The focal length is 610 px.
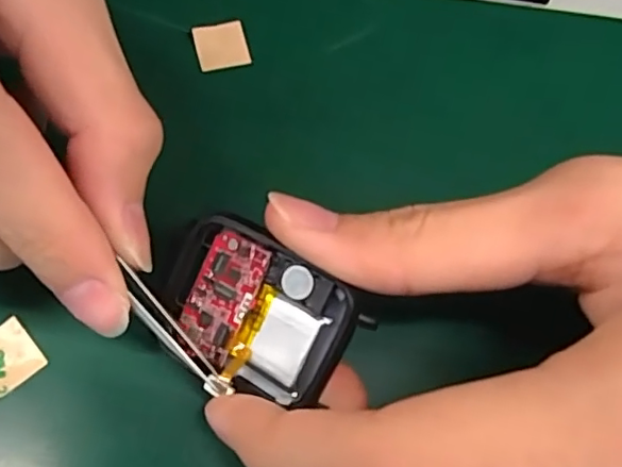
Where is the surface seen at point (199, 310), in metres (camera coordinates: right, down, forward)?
(-0.027, 0.018, 0.141)

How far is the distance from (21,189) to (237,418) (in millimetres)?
61

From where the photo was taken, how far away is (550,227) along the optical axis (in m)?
0.121

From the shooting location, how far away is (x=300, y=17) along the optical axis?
19.7 centimetres

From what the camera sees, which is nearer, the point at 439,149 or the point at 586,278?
the point at 586,278

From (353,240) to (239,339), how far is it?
1.44 inches

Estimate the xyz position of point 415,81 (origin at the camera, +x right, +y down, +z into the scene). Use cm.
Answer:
(3.1, -4.6, 19.6)

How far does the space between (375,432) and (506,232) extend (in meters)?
0.048

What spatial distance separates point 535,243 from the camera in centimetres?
12.1

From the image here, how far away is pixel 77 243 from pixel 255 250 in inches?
1.56

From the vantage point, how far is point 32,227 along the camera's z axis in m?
0.112

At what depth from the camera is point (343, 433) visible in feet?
0.339

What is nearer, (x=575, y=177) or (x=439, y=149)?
(x=575, y=177)

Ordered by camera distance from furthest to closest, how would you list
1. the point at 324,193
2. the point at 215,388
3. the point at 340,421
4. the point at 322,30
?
the point at 322,30
the point at 324,193
the point at 215,388
the point at 340,421

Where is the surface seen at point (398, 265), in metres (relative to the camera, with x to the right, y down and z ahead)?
(0.017, 0.007, 0.122)

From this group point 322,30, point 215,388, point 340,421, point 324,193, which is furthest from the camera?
point 322,30

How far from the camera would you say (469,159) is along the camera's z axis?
7.13 inches

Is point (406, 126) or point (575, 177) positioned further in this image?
point (406, 126)

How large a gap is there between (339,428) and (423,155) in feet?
0.324

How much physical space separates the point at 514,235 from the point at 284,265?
4.6cm

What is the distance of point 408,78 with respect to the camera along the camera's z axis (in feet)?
0.642

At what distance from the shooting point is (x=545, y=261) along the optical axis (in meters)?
0.121

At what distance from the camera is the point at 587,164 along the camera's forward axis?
0.127 meters
